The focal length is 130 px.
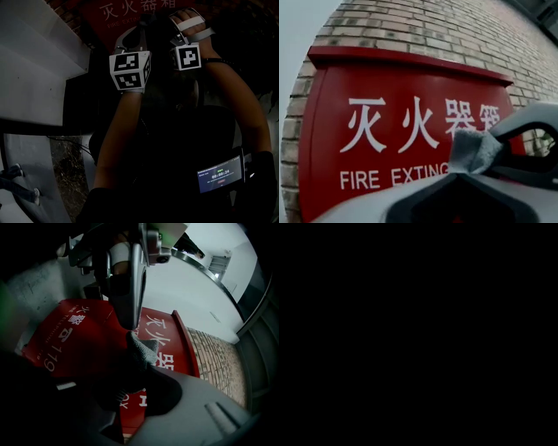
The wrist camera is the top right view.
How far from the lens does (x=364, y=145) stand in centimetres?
13.2

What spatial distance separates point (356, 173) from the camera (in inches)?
4.74

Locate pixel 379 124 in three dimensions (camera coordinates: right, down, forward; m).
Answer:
(-0.044, 0.014, 0.142)

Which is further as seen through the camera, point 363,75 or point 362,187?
point 363,75

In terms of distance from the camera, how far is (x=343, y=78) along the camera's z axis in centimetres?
15.2

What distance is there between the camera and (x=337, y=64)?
6.20 inches

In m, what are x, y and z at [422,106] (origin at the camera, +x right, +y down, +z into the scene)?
(0.005, -0.006, 0.161)

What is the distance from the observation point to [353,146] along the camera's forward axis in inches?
5.07

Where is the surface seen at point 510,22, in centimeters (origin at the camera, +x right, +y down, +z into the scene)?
(88.6, -94.8, 90.7)

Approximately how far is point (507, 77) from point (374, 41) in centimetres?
44.8

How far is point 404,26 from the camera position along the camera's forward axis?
1.606 ft

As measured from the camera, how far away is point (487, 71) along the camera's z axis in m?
0.204

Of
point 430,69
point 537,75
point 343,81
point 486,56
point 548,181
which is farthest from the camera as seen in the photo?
point 537,75

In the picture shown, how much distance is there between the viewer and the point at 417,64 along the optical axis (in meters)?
0.175

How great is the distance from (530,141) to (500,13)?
1333 mm

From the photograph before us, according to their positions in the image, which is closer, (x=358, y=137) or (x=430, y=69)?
(x=358, y=137)

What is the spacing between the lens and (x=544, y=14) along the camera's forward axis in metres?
1.324

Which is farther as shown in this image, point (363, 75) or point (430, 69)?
point (430, 69)

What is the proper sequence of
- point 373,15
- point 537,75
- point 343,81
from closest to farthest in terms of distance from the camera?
1. point 343,81
2. point 373,15
3. point 537,75

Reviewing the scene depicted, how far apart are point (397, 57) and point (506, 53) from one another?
2.632ft

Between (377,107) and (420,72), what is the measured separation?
0.251ft

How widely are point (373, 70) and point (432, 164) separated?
0.138 metres

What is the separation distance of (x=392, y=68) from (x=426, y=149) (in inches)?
4.57
